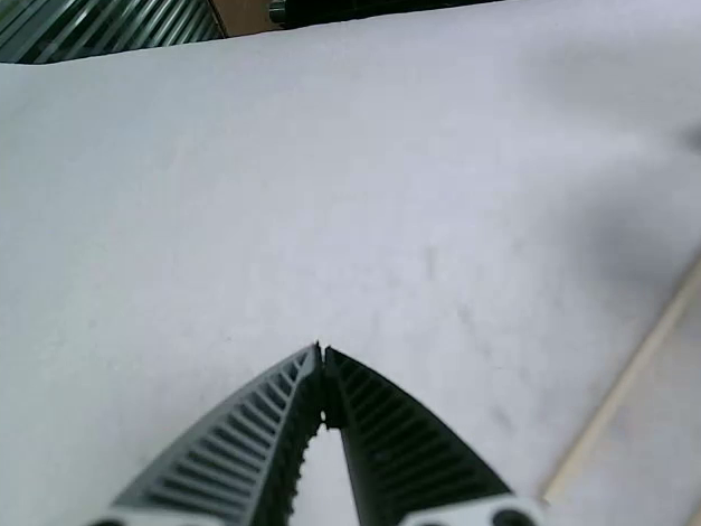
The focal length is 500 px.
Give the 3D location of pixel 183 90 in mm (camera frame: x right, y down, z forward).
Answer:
(-148, -153, 451)

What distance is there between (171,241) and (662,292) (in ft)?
0.912

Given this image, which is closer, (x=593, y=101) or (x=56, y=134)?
(x=593, y=101)

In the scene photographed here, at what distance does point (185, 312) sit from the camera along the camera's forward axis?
0.290 meters

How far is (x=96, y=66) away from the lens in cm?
52.6

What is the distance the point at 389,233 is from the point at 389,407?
7.48 inches

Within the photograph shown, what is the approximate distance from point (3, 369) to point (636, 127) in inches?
15.51

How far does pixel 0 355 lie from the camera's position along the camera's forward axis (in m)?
0.306

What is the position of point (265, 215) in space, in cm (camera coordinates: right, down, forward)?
(-5.5, -3.1, 32.4)

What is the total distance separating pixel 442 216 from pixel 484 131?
0.242ft

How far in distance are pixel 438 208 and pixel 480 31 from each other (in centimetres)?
18.7

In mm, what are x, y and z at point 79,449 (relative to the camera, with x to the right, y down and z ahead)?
(-135, 93, 252)

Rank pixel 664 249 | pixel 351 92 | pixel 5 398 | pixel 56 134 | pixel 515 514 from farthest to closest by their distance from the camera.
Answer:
pixel 56 134 → pixel 351 92 → pixel 5 398 → pixel 664 249 → pixel 515 514

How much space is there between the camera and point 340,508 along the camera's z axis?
205 millimetres

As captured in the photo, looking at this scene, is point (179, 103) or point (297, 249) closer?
point (297, 249)

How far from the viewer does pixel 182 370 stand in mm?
266

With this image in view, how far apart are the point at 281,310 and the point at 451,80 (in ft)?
0.693

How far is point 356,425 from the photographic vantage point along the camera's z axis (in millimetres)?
102

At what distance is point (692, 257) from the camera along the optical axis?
23.2cm

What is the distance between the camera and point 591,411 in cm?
20.4

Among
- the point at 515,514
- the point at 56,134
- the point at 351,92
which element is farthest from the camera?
the point at 56,134

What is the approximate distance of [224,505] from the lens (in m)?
0.080
